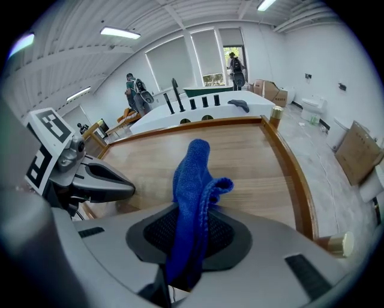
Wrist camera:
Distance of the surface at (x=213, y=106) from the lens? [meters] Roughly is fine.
0.67
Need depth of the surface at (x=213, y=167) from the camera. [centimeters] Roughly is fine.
15
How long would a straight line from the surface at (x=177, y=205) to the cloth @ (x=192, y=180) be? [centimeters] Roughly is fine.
3
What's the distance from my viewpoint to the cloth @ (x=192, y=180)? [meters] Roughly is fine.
0.10
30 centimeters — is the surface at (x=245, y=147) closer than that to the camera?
Yes.
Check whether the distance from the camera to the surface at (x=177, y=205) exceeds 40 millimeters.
Yes.
